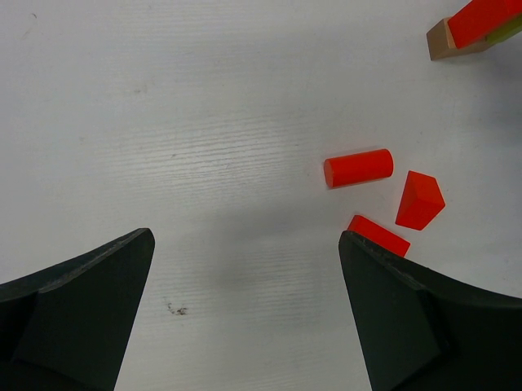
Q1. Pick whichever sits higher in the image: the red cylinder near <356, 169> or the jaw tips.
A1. The red cylinder near <356, 169>

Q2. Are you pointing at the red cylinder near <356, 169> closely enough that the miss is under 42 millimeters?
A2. No

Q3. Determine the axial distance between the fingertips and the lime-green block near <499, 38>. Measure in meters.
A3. ~0.168 meters

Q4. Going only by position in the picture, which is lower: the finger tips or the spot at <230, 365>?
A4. The spot at <230, 365>

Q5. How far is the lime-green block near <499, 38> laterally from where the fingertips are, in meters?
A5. 0.190 meters to the right

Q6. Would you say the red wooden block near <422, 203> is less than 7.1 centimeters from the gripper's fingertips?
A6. No

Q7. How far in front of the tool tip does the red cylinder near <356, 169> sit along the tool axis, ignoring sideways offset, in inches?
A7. ~3.7 inches

